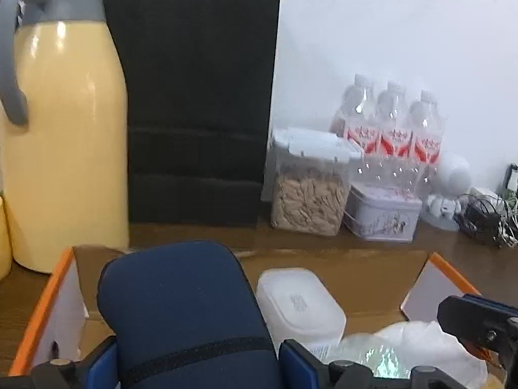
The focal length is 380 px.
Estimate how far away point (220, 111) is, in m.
0.45
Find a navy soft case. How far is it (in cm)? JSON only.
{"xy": [199, 367], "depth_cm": 13.0}
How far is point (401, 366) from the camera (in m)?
0.17
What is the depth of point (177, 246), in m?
0.18
